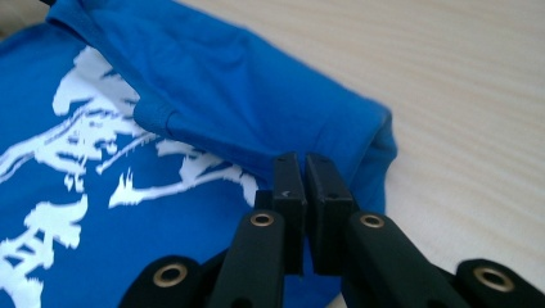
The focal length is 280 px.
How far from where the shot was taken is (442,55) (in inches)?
7.45

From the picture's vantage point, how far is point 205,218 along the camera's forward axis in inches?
4.48

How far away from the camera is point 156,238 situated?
11.0 centimetres

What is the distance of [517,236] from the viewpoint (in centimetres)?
11.8

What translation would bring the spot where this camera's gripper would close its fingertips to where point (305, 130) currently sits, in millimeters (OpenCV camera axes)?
(6, -17, 12)

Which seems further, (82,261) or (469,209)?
(469,209)

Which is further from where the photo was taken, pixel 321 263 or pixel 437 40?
pixel 437 40

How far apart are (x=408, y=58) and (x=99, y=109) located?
0.684 feet

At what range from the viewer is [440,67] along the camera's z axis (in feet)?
0.600

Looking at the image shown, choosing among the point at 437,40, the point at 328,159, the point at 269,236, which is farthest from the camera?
the point at 437,40

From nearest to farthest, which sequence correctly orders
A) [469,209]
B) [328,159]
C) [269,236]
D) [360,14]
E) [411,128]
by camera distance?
1. [269,236]
2. [328,159]
3. [469,209]
4. [411,128]
5. [360,14]

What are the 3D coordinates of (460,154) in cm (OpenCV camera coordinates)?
(9.7, 0.0, 14.3)

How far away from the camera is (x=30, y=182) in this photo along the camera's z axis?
0.480 ft

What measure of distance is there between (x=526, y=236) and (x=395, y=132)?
0.072 m

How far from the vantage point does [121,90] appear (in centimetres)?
18.7

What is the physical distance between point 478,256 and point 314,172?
0.286ft

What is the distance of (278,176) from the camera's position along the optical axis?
0.276 ft

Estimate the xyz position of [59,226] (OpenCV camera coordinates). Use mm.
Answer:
(-92, 32, 120)

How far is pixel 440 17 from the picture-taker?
21.6cm

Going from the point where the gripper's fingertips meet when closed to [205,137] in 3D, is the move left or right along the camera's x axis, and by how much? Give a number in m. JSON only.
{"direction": "left", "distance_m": 0.038}

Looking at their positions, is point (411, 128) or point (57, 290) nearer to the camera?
point (57, 290)

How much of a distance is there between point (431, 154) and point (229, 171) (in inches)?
4.10

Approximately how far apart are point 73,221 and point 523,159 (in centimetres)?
21.6

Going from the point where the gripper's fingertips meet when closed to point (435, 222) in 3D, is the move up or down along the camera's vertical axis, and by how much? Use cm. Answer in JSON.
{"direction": "down", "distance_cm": 2.4}

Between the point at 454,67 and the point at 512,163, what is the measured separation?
0.076m

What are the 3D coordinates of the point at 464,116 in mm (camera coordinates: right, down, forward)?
(109, -21, 157)

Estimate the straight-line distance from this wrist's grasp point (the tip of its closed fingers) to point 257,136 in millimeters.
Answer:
32
